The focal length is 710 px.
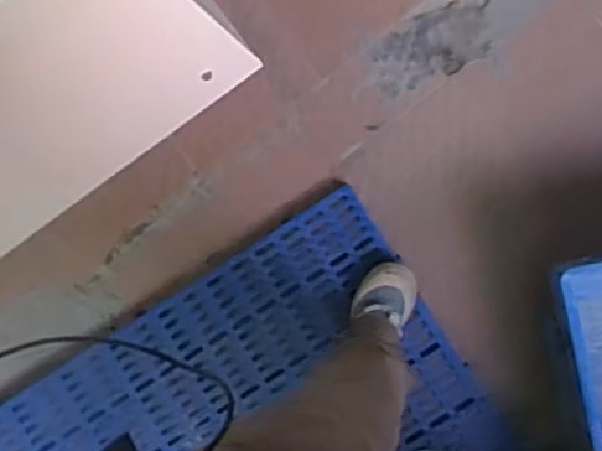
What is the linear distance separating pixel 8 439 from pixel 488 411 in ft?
3.011

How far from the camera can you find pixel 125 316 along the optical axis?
149.6 centimetres

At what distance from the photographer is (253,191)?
147.6cm

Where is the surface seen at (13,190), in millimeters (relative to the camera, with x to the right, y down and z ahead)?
(-271, -37, 725)

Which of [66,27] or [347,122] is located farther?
[347,122]

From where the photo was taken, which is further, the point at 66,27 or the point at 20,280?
the point at 20,280

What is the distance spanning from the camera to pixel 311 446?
0.777 meters

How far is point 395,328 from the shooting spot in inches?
49.43

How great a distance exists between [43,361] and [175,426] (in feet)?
0.986

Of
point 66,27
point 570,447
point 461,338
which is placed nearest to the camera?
point 66,27

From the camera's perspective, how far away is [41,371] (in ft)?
4.988

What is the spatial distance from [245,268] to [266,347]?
15.5 centimetres

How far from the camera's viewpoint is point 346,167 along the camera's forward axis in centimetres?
143.6

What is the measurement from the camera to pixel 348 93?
1.421m

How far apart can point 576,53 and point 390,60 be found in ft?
1.238

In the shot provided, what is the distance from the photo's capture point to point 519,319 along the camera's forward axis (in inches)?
55.79

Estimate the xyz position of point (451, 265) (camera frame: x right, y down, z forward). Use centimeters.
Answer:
(30.1, 8.0, 141.0)

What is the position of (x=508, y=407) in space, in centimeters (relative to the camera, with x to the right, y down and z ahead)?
(40.6, 35.3, 139.5)

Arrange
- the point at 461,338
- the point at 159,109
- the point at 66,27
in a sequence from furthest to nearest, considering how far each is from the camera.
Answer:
1. the point at 461,338
2. the point at 159,109
3. the point at 66,27

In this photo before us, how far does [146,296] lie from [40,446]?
33.2 centimetres

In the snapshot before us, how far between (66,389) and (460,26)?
3.437 feet

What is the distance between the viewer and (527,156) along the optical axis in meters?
1.403
